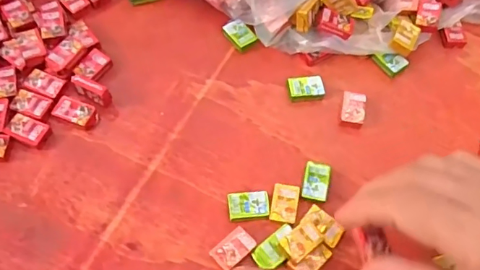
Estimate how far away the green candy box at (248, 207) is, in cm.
30.3
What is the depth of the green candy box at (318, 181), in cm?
31.3
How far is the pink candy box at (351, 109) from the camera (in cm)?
34.0
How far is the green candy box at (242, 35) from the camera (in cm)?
36.4
